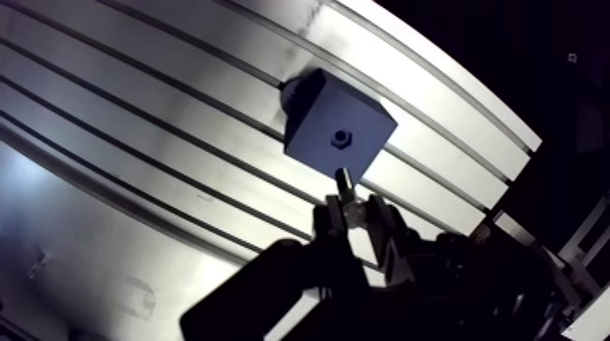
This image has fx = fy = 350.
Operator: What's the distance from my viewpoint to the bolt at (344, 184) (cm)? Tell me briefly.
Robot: 20.0 cm or so.
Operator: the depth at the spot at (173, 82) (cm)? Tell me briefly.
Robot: It's 35.2 cm away.
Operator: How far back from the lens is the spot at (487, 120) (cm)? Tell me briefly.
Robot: About 36.0 cm from the camera.
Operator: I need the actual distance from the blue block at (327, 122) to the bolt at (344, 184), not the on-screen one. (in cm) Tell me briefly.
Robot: Straight line: 10.7 cm.
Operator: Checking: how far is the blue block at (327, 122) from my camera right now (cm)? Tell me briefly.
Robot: 29.4 cm from the camera.
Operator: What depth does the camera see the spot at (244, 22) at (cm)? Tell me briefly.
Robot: Maybe 31.9 cm.
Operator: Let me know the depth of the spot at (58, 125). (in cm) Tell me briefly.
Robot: Close to 36.5 cm.
